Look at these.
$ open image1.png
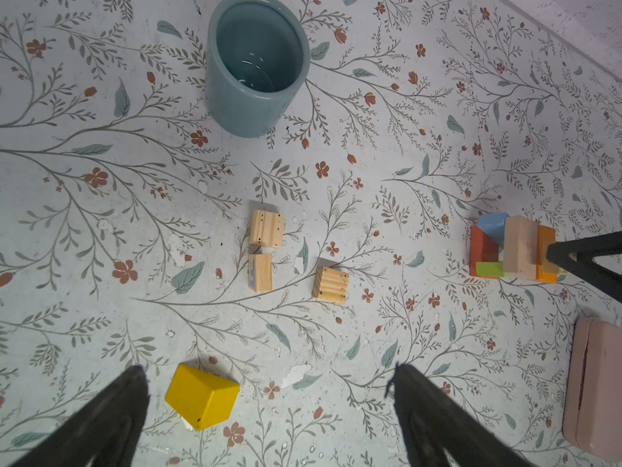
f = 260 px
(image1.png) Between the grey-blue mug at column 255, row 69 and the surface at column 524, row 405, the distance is 50.5cm.
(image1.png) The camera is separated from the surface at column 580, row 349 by 43.0cm.
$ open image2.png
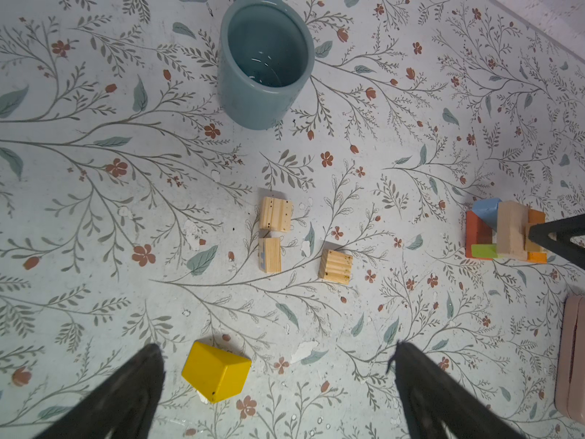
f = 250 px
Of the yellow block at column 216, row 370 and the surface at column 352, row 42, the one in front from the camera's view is the yellow block at column 216, row 370.
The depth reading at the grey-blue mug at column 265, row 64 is 24.9cm.
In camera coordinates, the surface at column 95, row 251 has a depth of 20.2cm.
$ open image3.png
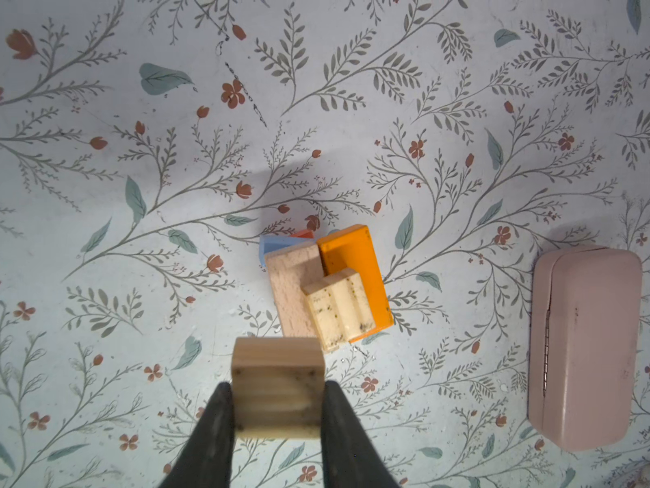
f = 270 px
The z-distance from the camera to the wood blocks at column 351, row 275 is 13.9cm.
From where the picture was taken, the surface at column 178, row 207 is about 17.6cm away.
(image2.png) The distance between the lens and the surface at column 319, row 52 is 29.3cm.
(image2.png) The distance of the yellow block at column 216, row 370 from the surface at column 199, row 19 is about 31.5cm.
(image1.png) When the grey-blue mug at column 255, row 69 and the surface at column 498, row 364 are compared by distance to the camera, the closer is the grey-blue mug at column 255, row 69.
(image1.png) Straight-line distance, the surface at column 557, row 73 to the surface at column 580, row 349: 39.4cm.
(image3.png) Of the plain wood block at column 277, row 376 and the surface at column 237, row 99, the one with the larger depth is the surface at column 237, row 99.
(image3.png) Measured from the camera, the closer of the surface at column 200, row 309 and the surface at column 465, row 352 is the surface at column 200, row 309.
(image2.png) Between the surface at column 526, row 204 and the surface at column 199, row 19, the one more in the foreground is the surface at column 199, row 19.
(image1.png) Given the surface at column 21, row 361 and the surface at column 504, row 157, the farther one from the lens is the surface at column 504, row 157.
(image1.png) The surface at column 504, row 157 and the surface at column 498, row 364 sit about 26.2cm from each other.
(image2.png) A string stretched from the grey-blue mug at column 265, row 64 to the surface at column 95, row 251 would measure 22.8cm.
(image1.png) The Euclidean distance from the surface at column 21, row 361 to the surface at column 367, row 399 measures 30.6cm.
